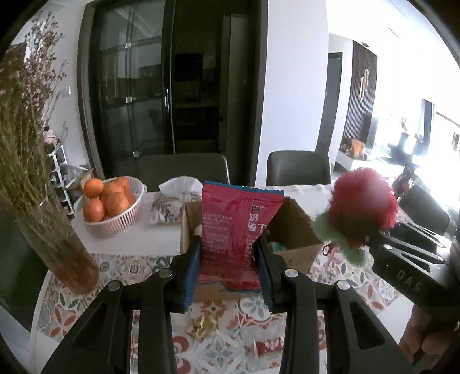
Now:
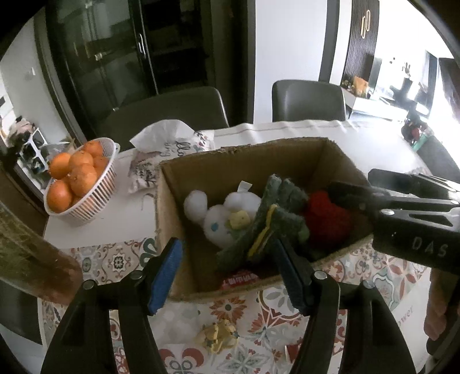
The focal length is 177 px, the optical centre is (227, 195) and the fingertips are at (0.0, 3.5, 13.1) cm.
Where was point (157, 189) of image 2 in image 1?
[182, 219]
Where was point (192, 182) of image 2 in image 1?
[202, 218]
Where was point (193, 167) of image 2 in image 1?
[204, 208]
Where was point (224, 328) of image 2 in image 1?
[208, 320]
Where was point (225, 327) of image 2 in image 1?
[209, 319]
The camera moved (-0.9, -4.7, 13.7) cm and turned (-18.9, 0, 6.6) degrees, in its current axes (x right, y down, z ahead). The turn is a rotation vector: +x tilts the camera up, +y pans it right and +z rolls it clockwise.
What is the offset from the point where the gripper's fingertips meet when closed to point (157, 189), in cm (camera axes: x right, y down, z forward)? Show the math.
In image 1: (182, 219)
Lens distortion: too large to triangulate
Depth: about 16.8 cm
Right of the camera: about -7.0 cm
Down from the camera: about -0.7 cm
Offset = (right, down, depth) - fingertips = (-7.0, -0.7, 16.8) - (0.0, 3.5, 13.1) = (-7.0, -4.2, 3.7) cm
Between the fingers? no
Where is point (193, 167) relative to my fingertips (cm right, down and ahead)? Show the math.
In image 1: (204, 208)
Lens distortion: too large to triangulate
Depth: about 20.6 cm
Right of the camera: about -4.1 cm
Down from the camera: about -3.4 cm
Offset = (right, down, depth) - fingertips = (-4.1, -3.4, 20.6) - (0.0, 3.5, 13.1) = (-4.1, -6.9, 7.5) cm
Between the fingers? no
